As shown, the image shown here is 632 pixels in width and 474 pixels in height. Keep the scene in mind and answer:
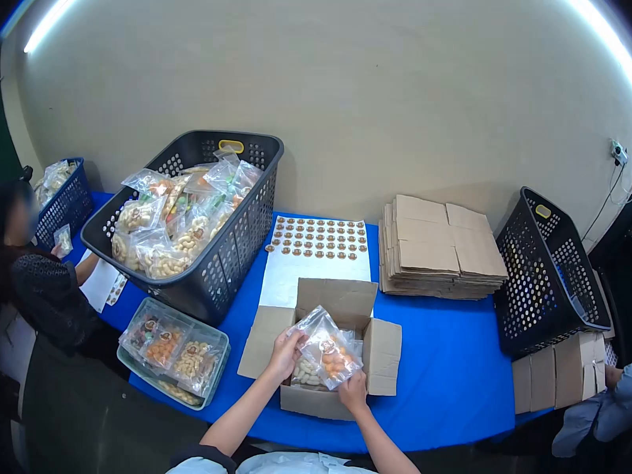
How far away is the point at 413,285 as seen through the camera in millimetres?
697

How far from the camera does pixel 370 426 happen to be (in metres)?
0.365

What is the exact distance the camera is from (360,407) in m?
0.400

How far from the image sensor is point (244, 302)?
71.1 cm

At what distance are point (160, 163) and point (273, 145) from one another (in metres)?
0.411

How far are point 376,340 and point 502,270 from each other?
1.600ft

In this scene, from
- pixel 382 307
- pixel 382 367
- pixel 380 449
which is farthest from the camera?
pixel 382 307

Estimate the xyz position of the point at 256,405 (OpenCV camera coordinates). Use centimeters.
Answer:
(-11.4, 31.7, 36.6)

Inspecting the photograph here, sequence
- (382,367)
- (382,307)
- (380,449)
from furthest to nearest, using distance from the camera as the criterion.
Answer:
(382,307)
(382,367)
(380,449)

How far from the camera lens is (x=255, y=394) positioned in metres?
0.370

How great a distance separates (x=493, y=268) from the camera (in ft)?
2.029

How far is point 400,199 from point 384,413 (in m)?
0.683

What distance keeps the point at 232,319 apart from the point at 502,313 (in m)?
0.909

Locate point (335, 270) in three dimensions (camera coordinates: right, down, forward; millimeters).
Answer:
(66, 113, 805)

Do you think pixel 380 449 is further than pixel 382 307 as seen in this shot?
No

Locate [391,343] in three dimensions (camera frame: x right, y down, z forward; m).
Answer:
(0.192, 0.273, 0.557)

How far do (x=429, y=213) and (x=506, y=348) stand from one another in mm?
562

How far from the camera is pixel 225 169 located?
65.0 cm

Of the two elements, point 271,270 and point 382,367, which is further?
point 271,270

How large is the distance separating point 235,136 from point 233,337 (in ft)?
2.089

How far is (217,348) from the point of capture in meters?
0.540

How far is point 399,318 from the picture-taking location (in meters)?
0.692

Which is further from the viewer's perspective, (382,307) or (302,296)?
(382,307)
